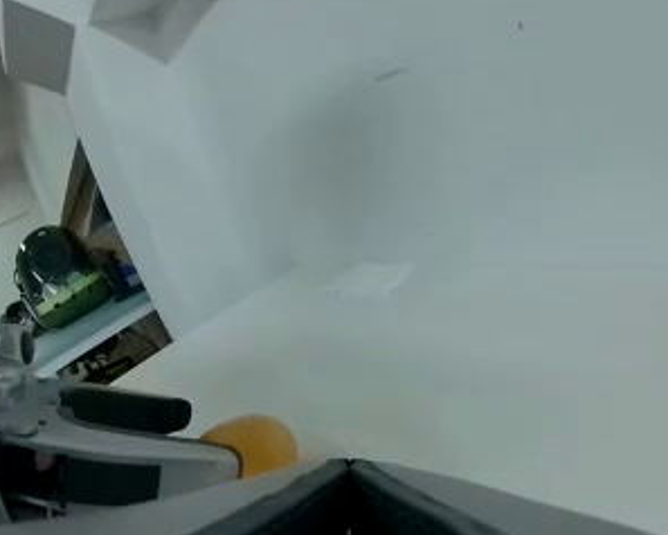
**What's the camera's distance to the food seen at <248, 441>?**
The depth is 20.2 cm.

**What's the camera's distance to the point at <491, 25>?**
The depth is 30.8 cm.

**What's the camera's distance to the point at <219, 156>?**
The depth is 76.5 cm.

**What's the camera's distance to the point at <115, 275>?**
The depth is 118.0 cm.

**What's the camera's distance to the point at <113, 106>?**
The depth is 67.8 cm.

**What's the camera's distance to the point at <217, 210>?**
The depth is 84.8 cm.

